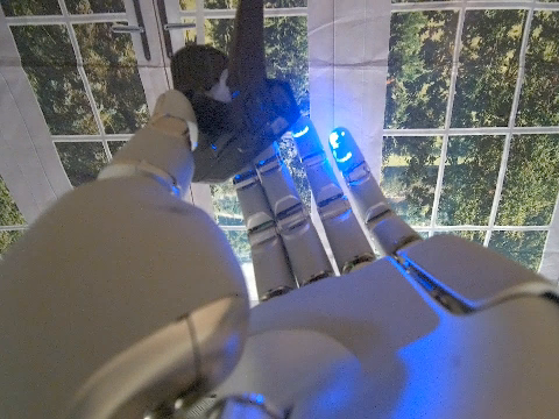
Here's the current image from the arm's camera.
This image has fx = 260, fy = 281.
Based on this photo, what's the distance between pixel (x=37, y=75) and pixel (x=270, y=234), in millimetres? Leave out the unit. 693
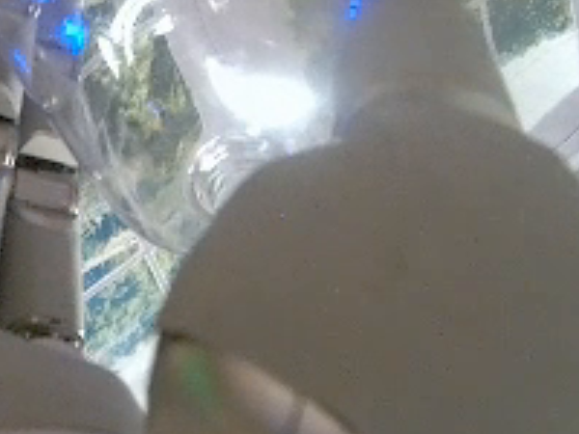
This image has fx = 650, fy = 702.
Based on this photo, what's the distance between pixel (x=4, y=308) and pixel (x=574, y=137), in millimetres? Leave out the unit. 1080
